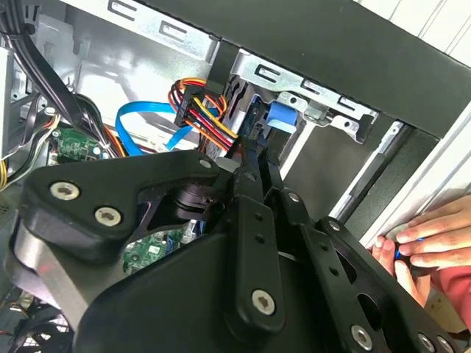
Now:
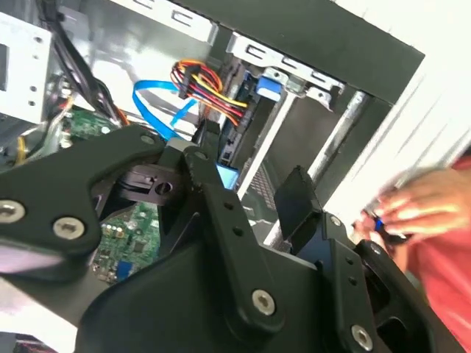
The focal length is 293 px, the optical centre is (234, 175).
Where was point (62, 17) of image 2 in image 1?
[30, 29]
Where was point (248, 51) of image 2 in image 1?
[258, 72]
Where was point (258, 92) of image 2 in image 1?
[269, 122]
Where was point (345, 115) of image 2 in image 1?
[377, 149]
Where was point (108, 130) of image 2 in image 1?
[99, 151]
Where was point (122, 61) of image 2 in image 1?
[118, 76]
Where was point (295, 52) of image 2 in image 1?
[318, 74]
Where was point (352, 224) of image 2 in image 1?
[369, 249]
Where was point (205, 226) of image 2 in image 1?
on the gripper
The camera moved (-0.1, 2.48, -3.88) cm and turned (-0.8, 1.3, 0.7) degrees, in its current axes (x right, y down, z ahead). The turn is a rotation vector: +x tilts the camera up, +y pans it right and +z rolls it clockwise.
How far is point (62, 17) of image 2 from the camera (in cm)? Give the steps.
In image 1: (30, 29)
Lens distortion: small
Without the rotation = (30, 29) rotated by (0.8, -1.3, -0.7) degrees = (17, 24)
Disparity in x = 17 − 62 = -45 px
Pixels from centre = 17 − 234 = -217 px
Depth = (focal length × move right − pixels from centre × move ahead) / disparity = (293 × (-0.1) − (-217) × (-3.88)) / (-45) = (-29.3 − 841.96) / (-45) = -871.26 / (-45) = 19.4 cm
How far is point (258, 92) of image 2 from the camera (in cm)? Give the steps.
In image 1: (269, 122)
Lens distortion: small
Without the rotation = (269, 122) rotated by (0.8, -1.3, -0.7) degrees = (262, 118)
Disparity in y = 118 − 92 = 26 px
Pixels from centre = 118 − 175 = -57 px
Depth = (focal length × move down − pixels from centre × move ahead) / disparity = (293 × 2.48 − (-57) × (-3.88)) / 26 = (726.64 − 221.16) / 26 = 505.48 / 26 = 19.4 cm
